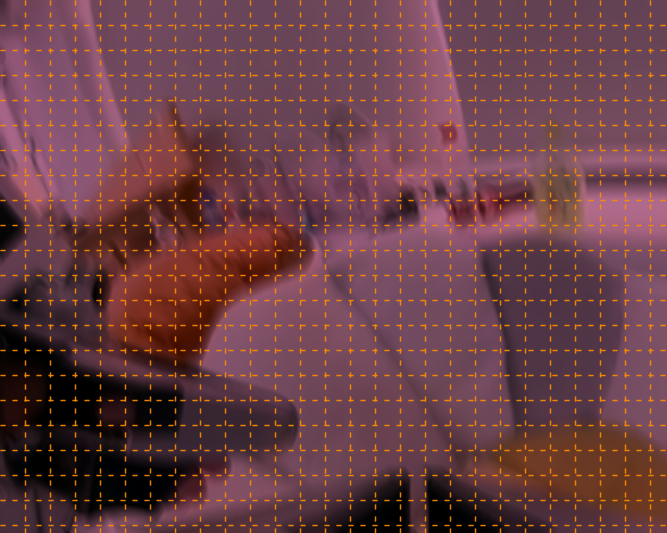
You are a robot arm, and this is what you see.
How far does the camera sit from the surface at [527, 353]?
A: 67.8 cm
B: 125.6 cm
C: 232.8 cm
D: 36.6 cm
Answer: D
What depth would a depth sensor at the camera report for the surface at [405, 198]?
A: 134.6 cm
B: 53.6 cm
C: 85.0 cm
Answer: C
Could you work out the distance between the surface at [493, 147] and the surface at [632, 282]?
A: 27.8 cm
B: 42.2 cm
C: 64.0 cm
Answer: B
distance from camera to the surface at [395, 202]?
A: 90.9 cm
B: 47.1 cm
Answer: A
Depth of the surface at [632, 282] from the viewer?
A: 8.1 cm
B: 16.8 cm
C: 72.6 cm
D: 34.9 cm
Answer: D
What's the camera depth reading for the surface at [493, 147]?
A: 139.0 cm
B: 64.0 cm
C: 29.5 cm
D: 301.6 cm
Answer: B
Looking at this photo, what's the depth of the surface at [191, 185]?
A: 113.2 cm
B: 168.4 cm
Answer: A
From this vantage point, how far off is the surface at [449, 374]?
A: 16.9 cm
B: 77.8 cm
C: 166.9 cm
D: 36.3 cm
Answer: D
